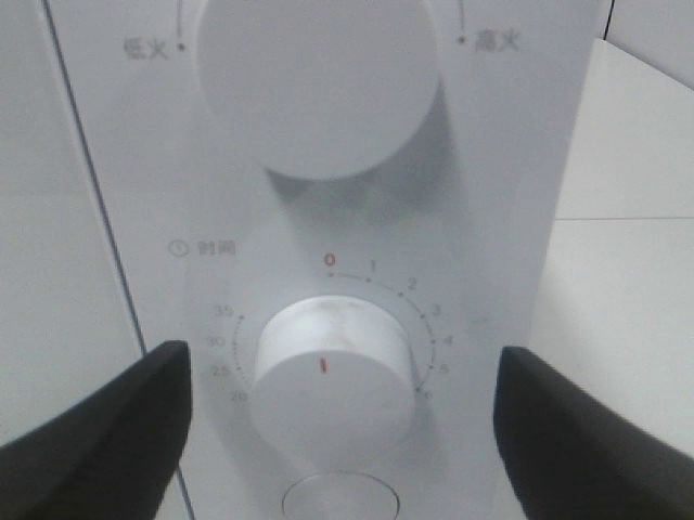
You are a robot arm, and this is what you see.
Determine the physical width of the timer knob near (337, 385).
I'd say 3.4 cm.
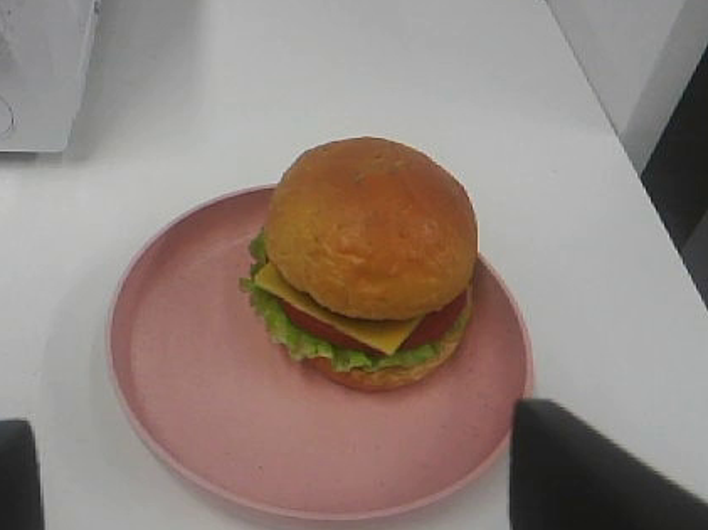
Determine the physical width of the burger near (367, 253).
I'd say 10.6 cm.
